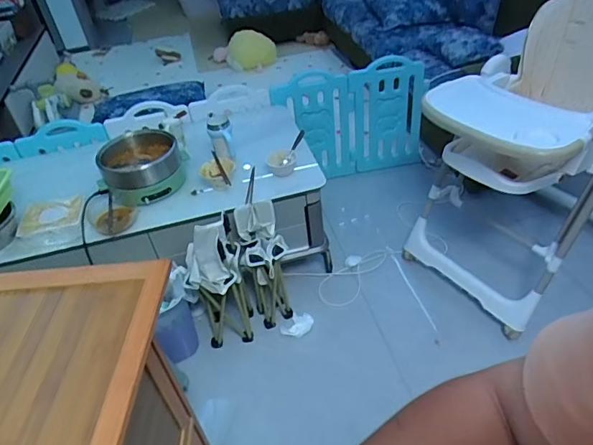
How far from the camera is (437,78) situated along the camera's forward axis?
2146 millimetres

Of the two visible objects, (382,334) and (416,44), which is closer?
(382,334)

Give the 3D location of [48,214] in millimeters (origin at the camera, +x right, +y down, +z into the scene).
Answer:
(-823, -25, 1517)

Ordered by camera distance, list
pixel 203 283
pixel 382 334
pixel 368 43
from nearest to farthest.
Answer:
pixel 203 283
pixel 382 334
pixel 368 43

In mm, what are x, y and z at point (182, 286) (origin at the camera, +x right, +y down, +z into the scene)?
(-369, 208, 1482)

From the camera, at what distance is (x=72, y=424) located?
38.5 cm

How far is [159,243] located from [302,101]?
3.001ft

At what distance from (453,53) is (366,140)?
0.58 meters

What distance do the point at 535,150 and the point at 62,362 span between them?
1.15 meters

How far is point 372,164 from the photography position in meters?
2.38

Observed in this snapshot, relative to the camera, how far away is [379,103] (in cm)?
222.5

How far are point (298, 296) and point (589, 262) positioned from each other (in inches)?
43.70

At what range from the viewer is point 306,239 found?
5.632 ft

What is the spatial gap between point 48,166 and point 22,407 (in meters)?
1.74

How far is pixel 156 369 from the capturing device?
62.0cm

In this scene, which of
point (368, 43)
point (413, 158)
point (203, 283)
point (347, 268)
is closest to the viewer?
point (203, 283)

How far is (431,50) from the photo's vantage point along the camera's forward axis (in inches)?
89.92

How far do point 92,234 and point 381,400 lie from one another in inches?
41.96

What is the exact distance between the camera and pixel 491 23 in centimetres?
240.2

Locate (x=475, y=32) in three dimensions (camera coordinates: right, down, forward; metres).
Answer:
(0.873, -0.926, 2.229)

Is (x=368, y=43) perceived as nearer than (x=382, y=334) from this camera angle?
No

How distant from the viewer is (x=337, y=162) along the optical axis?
234.1 cm

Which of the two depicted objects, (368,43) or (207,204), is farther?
(368,43)
